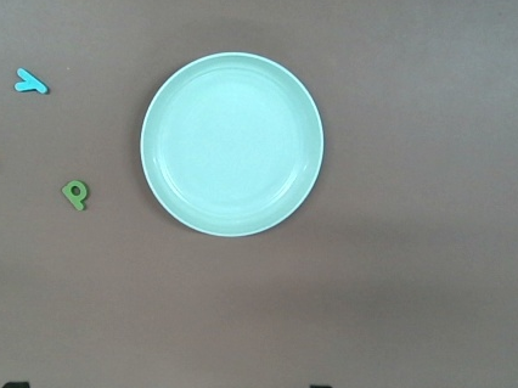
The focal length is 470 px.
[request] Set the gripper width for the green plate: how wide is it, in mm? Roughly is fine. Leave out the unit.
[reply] 200
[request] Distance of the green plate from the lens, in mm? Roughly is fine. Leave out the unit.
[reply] 529
